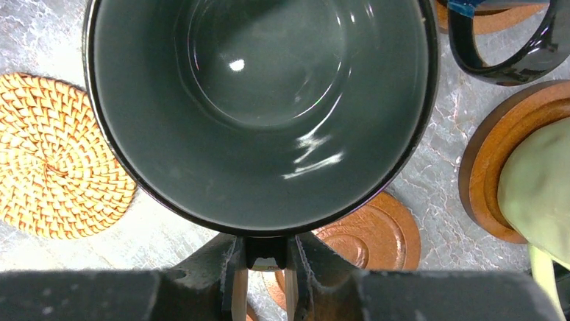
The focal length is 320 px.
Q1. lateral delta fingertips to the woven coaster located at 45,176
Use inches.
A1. left by 5.1 in

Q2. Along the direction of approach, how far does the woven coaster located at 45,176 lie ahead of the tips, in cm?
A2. 3.5 cm

